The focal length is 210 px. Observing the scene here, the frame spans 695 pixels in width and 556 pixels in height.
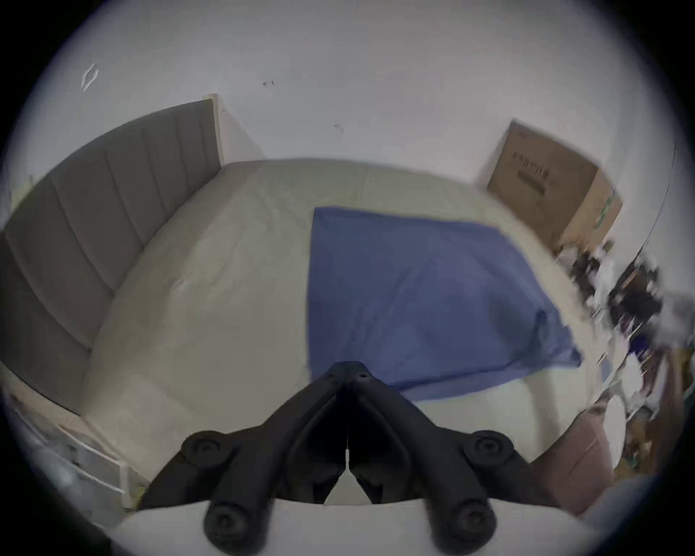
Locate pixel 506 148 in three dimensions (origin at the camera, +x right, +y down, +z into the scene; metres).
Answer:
(0.895, -0.739, 0.777)

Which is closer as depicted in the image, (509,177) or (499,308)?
(499,308)

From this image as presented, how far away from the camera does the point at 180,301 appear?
301mm

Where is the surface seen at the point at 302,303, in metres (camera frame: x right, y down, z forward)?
(-0.076, 0.040, 0.334)

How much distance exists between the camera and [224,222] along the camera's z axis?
47.0 cm

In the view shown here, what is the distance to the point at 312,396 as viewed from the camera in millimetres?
77

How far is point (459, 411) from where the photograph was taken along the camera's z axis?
9.03 inches

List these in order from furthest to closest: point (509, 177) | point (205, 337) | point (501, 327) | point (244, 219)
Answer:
1. point (509, 177)
2. point (244, 219)
3. point (501, 327)
4. point (205, 337)

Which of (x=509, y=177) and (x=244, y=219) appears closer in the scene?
(x=244, y=219)

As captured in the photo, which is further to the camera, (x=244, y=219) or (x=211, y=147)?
(x=211, y=147)

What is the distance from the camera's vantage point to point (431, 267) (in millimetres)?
427

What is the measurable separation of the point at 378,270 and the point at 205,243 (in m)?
0.405

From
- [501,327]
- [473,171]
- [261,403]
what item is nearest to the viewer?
[261,403]

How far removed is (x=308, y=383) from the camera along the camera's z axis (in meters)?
0.250

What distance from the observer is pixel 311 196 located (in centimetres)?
59.1

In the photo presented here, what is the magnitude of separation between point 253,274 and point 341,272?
0.548ft

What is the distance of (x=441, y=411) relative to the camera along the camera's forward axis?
0.758 feet

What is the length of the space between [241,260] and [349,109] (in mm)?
825

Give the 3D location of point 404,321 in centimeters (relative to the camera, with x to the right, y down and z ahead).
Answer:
(9.4, 7.0, 32.8)

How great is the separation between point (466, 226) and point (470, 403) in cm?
53.4

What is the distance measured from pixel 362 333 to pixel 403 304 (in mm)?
96

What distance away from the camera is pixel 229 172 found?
727mm

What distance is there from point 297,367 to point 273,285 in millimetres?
155
